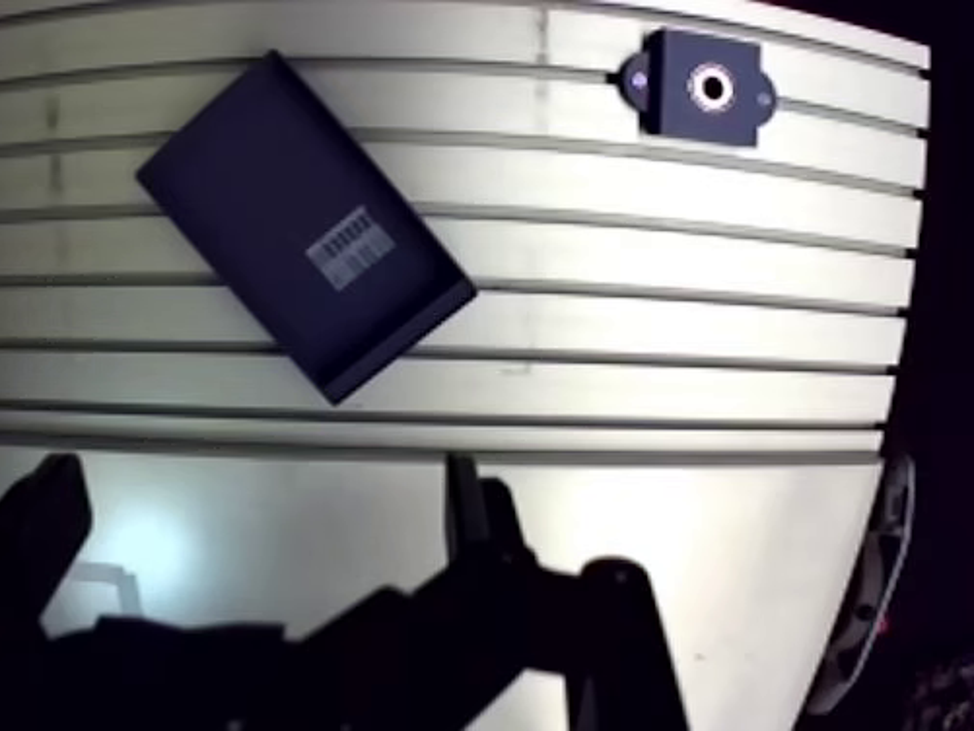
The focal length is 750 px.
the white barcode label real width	5 cm.
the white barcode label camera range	50 cm.
